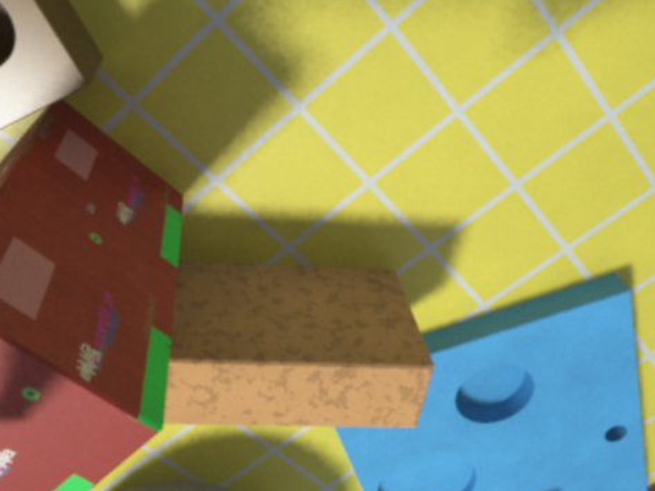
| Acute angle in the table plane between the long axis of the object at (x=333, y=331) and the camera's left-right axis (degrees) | 8 |
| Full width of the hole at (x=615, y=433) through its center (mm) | 10 |
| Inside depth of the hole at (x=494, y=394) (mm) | 10 |
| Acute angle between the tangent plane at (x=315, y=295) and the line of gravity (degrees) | 0 |
